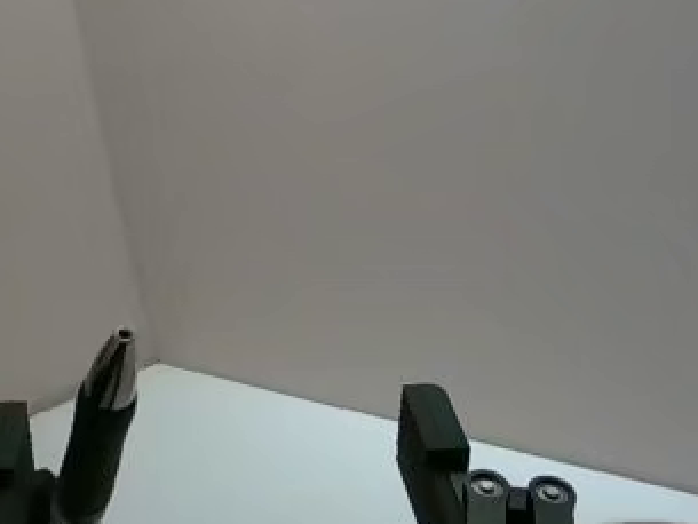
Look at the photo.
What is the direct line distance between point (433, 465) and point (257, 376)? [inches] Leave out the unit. 30.1
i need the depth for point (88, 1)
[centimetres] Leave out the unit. 89.6
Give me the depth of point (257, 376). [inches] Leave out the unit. 36.0
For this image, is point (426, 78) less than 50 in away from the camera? yes
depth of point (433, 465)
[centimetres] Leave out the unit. 16.0
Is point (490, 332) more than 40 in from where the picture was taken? no
